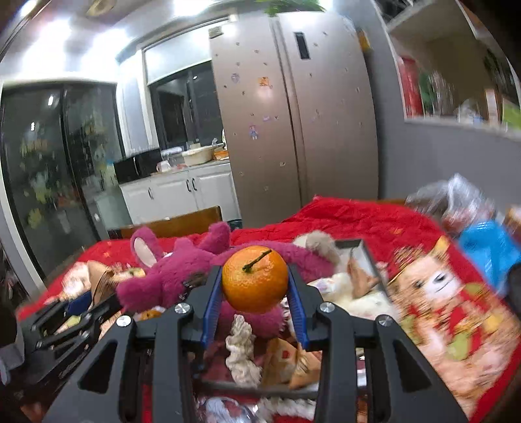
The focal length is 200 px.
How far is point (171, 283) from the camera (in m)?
0.168
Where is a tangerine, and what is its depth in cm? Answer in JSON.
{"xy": [256, 272], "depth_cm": 10.0}
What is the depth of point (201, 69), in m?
1.607
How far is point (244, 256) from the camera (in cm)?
11.1
